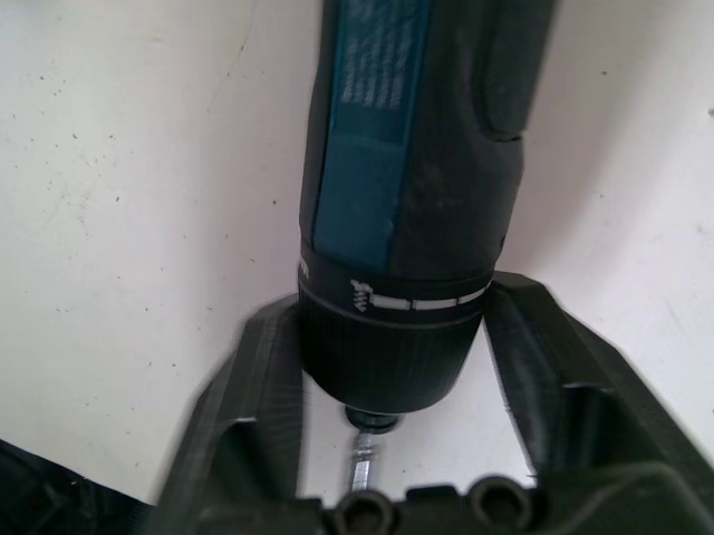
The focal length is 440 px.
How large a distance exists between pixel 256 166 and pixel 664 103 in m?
0.088

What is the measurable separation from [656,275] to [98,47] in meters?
0.144

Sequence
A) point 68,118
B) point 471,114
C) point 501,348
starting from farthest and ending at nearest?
point 68,118
point 501,348
point 471,114

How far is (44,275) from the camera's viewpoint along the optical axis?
0.488ft

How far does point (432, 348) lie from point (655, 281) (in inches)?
2.16

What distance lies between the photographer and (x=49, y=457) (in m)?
0.195

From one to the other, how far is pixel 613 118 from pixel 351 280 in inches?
2.36

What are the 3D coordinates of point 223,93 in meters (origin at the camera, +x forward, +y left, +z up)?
(0.104, 0.033, 0.041)

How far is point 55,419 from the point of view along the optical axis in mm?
182

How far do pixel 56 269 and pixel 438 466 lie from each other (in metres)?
0.140

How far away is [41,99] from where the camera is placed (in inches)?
4.77

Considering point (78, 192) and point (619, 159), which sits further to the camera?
point (78, 192)

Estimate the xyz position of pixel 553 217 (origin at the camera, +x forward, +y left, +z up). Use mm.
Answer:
(94, -42, 10)

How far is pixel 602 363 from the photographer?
0.066 m

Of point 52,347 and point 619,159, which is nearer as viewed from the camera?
point 619,159

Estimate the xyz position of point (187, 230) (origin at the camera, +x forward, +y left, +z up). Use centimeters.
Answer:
(12.3, 4.9, 0.9)

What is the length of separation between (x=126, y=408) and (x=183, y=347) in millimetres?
48

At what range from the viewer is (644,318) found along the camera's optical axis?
9.8cm

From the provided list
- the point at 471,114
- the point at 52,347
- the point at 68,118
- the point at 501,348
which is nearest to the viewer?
the point at 471,114

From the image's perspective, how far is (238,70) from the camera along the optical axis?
0.101 meters

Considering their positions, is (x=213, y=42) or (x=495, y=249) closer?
(x=495, y=249)

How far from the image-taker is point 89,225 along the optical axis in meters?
0.134

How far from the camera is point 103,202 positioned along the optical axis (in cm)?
12.9
